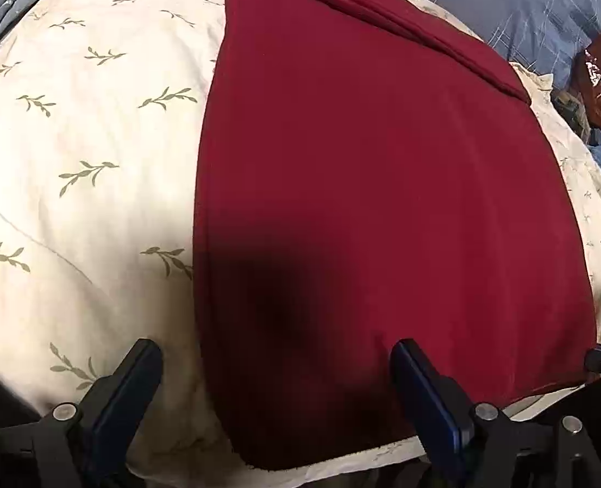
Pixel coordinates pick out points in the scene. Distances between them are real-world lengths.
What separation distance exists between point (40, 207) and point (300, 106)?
0.128 metres

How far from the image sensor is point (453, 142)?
20.3 centimetres

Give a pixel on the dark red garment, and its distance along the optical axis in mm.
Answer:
(374, 201), 154 mm

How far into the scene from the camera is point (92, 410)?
65 millimetres

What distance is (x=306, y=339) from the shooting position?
119 mm

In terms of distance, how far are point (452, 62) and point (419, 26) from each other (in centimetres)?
5.0

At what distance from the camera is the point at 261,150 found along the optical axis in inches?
5.53

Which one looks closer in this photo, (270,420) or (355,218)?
(270,420)

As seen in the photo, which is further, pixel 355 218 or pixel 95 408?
pixel 355 218

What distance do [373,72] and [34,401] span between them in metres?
0.255

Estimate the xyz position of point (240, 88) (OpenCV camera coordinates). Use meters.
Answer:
(-0.028, -0.076, 0.149)

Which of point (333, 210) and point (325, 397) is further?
point (333, 210)

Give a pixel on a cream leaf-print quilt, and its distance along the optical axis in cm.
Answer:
(37,179), 10.0 cm

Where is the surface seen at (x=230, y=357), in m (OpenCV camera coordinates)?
(-0.024, 0.039, 0.108)

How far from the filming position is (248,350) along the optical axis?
0.111m

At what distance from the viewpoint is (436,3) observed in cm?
40.9

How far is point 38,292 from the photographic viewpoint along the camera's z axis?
0.089 m

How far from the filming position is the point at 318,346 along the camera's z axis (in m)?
0.119

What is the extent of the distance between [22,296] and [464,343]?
0.191 metres
